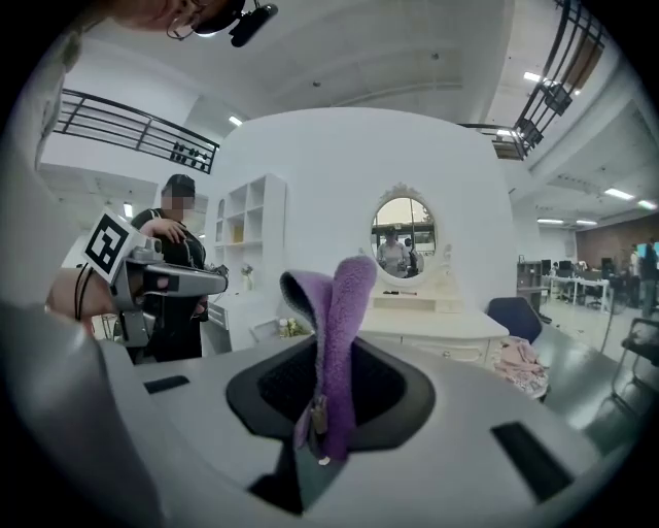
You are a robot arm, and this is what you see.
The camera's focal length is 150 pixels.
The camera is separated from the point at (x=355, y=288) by 9.7 cm.
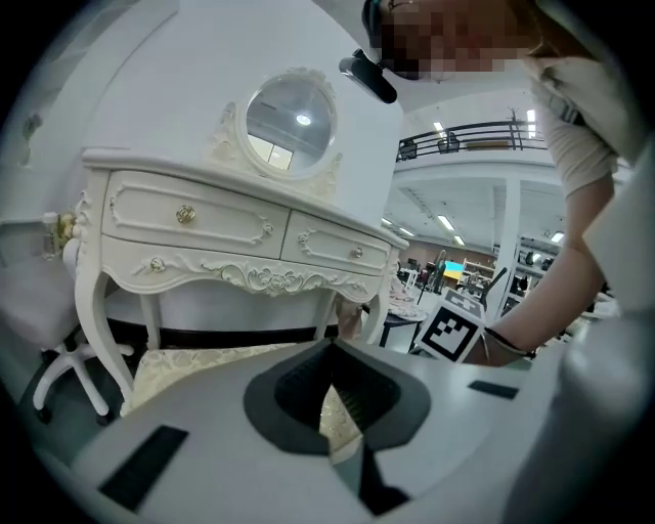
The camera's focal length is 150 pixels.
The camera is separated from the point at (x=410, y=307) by 74.9 cm.
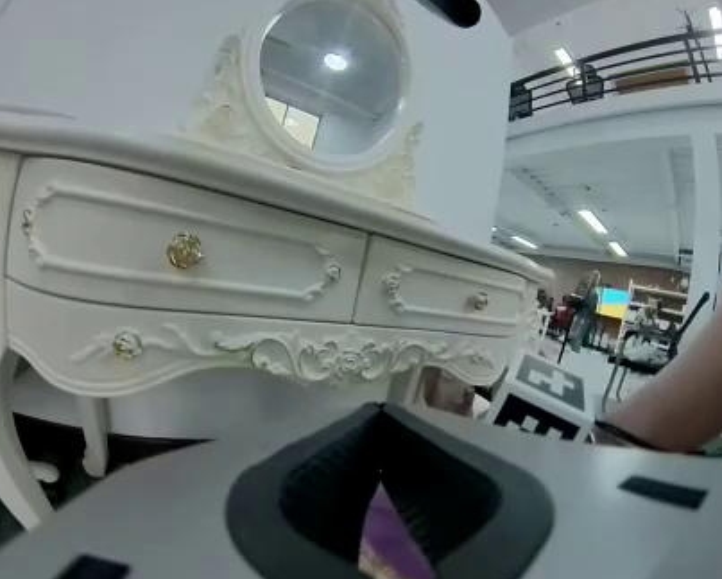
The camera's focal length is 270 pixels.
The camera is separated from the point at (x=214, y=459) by 6.9 cm.
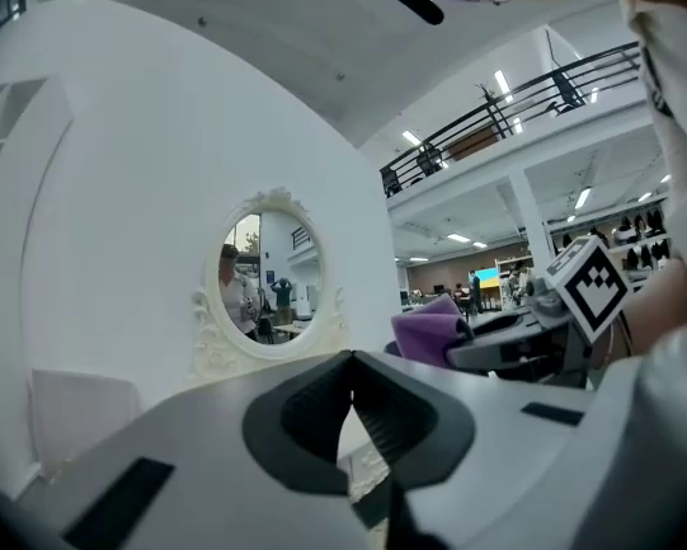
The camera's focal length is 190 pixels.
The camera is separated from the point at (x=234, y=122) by 66.4 cm.
